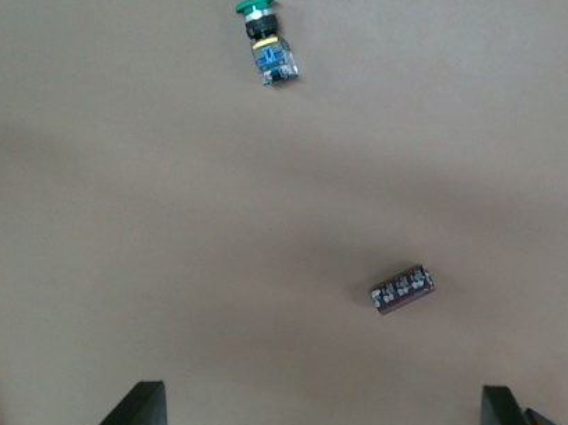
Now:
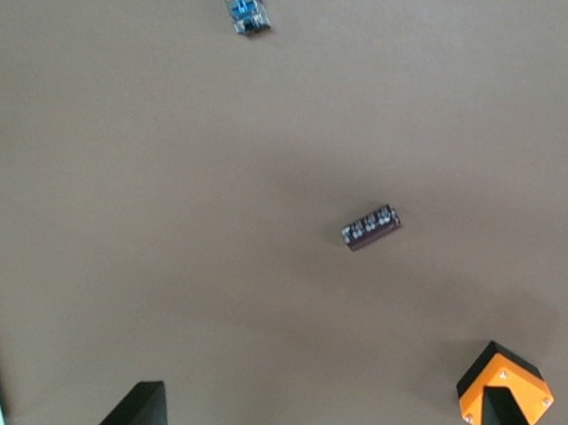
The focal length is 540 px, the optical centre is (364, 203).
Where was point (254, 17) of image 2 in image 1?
[282, 67]
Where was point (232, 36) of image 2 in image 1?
[258, 87]
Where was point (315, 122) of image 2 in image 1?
[345, 178]
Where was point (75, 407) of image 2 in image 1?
out of view
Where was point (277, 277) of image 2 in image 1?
[300, 338]
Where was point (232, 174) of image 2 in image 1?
[254, 230]
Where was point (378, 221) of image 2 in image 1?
[411, 285]
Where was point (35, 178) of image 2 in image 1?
[43, 230]
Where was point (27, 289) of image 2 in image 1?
[32, 346]
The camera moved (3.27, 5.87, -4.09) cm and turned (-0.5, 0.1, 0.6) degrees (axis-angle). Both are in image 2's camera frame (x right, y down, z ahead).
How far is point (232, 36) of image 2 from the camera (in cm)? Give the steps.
In image 1: (258, 87)
Lens distortion: small
With the camera's turn undone = (258, 87) rotated by (0.5, -0.1, -0.6) degrees = (256, 83)
Shift in y = 83 - 36 = 47 px
Pixels from centre = 83 - 203 = -120 px
Depth = (focal length · move down - pixels from centre · move ahead) / shift = (540 · 5.87 - (-120) · (-4.09)) / 47 = (3169.8 - 490.8) / 47 = 2679 / 47 = 57.0 cm
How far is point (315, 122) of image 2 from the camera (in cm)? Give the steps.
In image 1: (345, 178)
Lens distortion: small
With the camera's turn undone = (345, 178) rotated by (0.5, -0.1, -0.6) degrees = (344, 173)
Shift in y = 173 - 122 = 51 px
Pixels from centre = 173 - 203 = -30 px
Depth = (focal length · move down - pixels from centre · move ahead) / shift = (540 · 5.87 - (-30) · (-4.09)) / 51 = (3169.8 - 122.7) / 51 = 3047.1 / 51 = 59.7 cm
